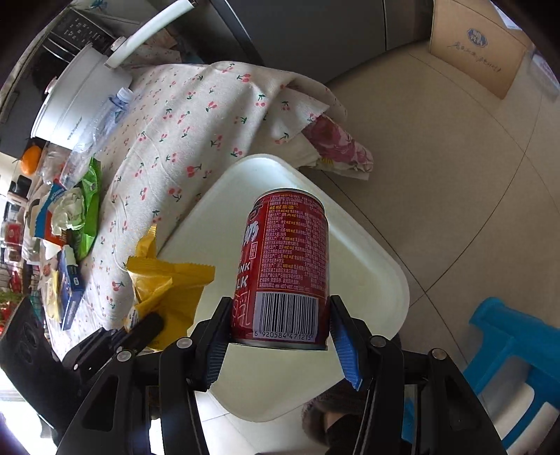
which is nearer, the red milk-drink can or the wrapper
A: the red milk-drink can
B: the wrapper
A

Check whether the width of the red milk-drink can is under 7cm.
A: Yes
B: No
A

